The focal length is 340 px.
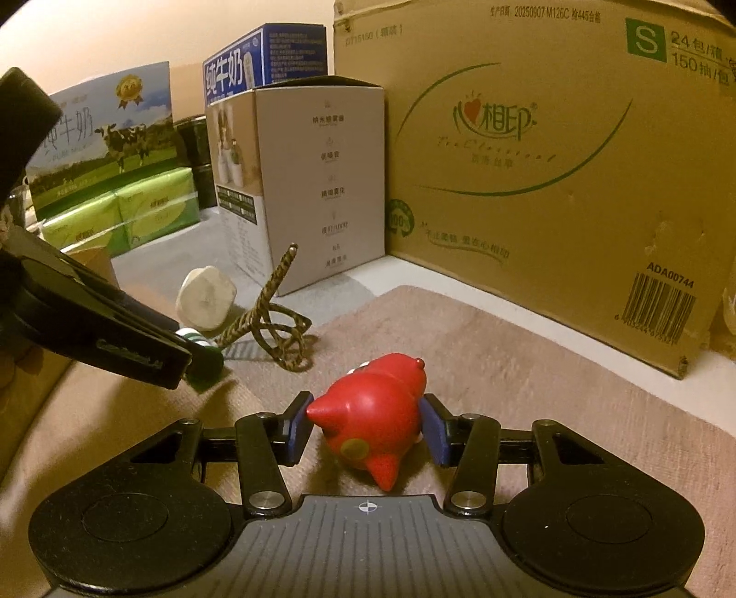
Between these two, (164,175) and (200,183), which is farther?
(200,183)

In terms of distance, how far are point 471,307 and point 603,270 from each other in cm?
11.5

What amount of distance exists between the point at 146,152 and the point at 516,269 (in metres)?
0.561

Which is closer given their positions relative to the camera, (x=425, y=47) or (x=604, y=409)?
(x=604, y=409)

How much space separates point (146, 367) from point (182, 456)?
0.295ft

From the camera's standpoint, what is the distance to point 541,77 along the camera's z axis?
0.573 ft

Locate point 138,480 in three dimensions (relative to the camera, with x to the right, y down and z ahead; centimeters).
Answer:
(-4.7, 3.4, 5.3)

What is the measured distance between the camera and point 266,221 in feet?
0.855

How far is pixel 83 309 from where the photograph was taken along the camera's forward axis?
3.91 inches

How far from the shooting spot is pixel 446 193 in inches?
11.21

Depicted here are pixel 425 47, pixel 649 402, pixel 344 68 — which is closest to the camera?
pixel 649 402

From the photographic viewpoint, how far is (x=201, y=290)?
24.8 centimetres

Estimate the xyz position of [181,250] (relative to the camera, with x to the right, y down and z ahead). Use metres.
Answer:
(-0.254, -0.091, 0.412)

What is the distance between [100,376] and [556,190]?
0.379 metres

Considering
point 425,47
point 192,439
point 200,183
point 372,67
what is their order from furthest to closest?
point 200,183
point 372,67
point 425,47
point 192,439

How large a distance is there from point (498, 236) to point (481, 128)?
0.299 feet

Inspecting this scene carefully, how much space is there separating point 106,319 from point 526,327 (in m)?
0.275

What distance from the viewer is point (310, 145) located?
25.4 centimetres

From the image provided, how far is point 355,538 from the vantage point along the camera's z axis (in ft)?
0.158

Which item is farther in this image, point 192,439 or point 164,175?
point 164,175

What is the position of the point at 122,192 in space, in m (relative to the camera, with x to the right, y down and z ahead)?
(-0.366, -0.186, 0.389)

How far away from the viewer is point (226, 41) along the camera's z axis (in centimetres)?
124.6

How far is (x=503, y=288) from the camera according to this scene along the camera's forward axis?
28.6 centimetres
